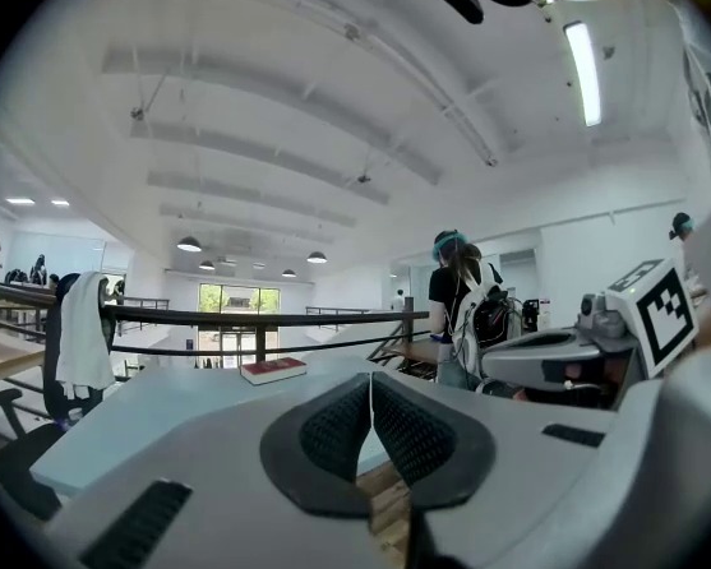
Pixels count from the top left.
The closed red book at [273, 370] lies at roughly 82 cm from the camera.
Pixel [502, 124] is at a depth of 174 cm.
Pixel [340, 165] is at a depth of 342 cm.
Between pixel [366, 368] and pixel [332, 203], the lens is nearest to pixel [366, 368].
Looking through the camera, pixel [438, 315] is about 95 cm away.
